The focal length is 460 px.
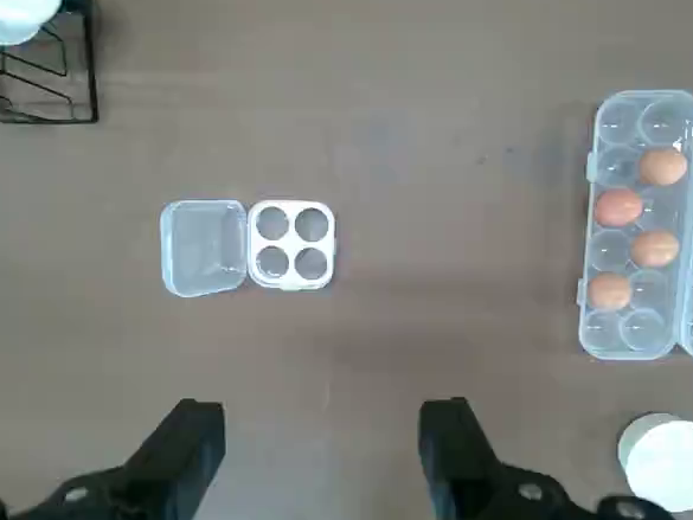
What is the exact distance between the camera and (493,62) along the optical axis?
52.6 cm

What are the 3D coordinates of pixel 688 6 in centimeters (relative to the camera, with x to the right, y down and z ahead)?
(38.0, -28.1, 50.1)

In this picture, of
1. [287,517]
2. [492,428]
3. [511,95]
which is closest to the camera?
[511,95]

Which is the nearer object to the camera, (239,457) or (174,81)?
(174,81)

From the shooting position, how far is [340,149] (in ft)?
1.81

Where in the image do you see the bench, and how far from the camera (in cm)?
(447, 119), 53.9 cm

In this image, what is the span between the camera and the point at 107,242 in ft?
1.94

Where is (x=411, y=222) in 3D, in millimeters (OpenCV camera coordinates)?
(80, -46, 560)

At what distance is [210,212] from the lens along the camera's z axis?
1.721 ft

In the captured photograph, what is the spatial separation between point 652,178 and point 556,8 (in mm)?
219

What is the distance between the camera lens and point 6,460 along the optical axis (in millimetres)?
647

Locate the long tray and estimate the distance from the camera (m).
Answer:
(659, 224), 0.523 m

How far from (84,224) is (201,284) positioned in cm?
20.5

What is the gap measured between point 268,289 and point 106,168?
0.25m

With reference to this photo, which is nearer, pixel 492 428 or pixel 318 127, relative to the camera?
pixel 318 127

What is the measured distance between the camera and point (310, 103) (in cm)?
54.8

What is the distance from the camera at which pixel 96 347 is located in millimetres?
612

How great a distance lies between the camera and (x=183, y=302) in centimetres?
59.5

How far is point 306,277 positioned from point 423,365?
18.8cm
